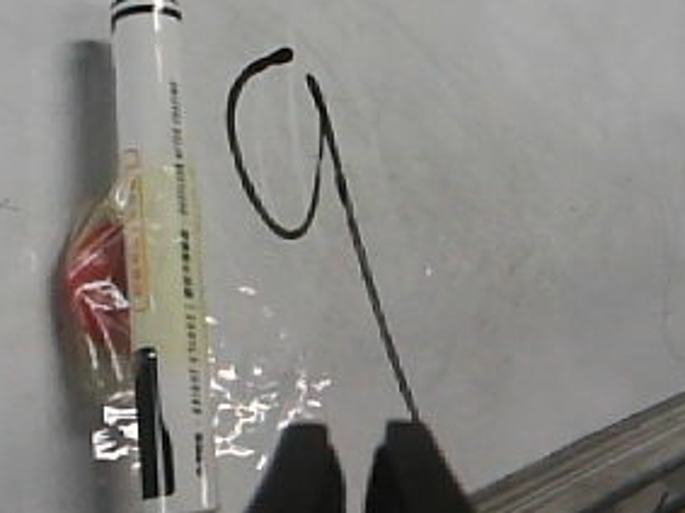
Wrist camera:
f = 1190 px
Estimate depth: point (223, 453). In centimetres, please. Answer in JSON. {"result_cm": 27.7}
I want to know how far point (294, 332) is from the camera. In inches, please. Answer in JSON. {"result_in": 11.7}
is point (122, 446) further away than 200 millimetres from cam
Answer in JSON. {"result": true}
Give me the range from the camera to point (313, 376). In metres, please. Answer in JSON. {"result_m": 0.300}
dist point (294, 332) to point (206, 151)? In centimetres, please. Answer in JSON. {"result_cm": 5.0}
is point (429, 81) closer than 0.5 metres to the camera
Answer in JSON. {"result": true}
